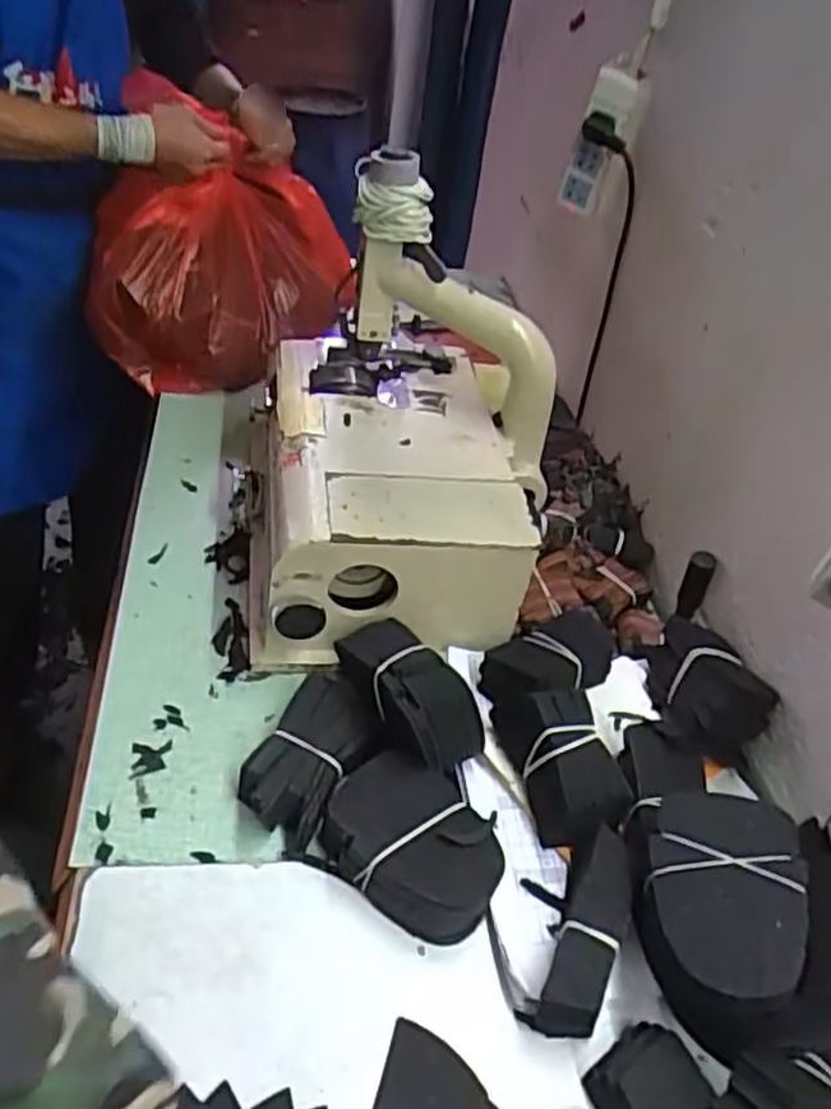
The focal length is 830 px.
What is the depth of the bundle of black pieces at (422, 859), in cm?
60.2
